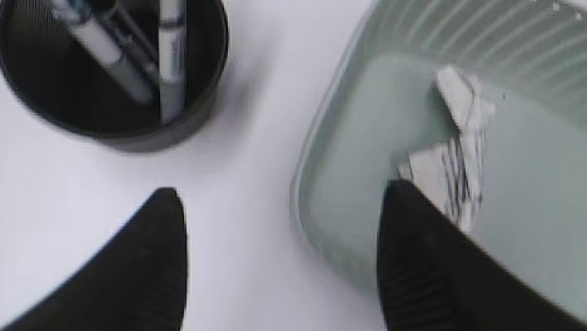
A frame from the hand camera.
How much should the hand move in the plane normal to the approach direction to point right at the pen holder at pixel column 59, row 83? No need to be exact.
Left 10 centimetres, down 3 centimetres
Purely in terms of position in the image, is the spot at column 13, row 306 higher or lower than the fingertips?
Lower
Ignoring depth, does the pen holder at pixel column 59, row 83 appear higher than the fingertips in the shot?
Yes
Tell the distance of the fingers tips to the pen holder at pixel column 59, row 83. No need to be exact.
Around 19 centimetres
